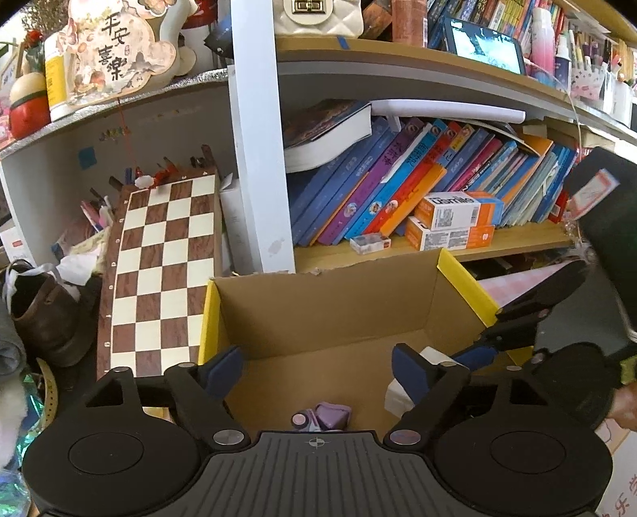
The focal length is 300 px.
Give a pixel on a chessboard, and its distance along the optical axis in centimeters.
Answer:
(164, 272), 29.5 centimeters

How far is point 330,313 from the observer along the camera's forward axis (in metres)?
0.307

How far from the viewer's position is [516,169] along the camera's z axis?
457 mm

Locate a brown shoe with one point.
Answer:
[47,317]

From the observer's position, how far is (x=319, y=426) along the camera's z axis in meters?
0.213

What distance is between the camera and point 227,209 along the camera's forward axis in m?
0.383

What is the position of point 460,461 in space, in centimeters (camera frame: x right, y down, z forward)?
(2.9, 4.1, 4.6)

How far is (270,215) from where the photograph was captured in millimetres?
321

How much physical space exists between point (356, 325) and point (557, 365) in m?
0.240

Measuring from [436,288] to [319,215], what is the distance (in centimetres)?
19.7

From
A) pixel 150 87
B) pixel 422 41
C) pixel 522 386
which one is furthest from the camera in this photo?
pixel 422 41

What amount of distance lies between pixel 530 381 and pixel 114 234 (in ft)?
1.348

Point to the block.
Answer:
[432, 359]

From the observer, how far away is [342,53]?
0.924 feet

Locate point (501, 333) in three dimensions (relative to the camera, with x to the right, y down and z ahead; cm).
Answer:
(11.9, 4.7, 16.5)

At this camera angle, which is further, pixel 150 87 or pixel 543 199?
pixel 543 199

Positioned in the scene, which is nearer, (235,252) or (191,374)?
(191,374)

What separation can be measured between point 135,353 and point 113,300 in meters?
0.071

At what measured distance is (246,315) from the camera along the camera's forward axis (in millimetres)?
287

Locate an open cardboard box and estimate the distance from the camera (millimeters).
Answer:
(330,309), 303 millimeters

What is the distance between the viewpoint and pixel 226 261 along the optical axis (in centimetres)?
41.2
